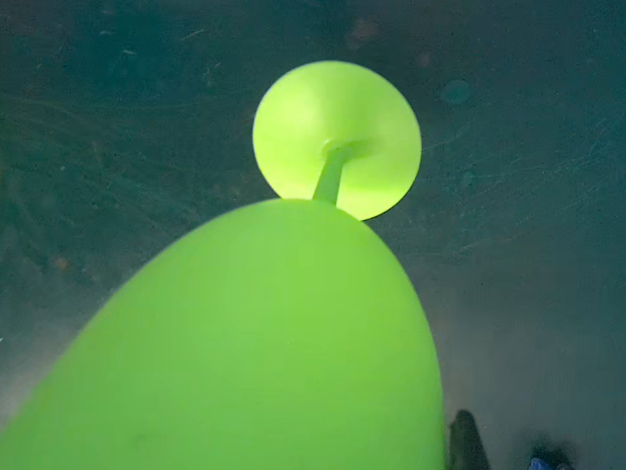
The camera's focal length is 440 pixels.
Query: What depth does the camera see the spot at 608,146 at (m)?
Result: ~0.261m
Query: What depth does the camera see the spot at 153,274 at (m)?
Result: ~0.084m
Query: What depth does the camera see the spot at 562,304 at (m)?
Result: ~0.280m
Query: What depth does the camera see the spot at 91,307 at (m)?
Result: ~0.314m
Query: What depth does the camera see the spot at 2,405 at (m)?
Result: ~0.328m
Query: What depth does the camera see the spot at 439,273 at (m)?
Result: ~0.287m
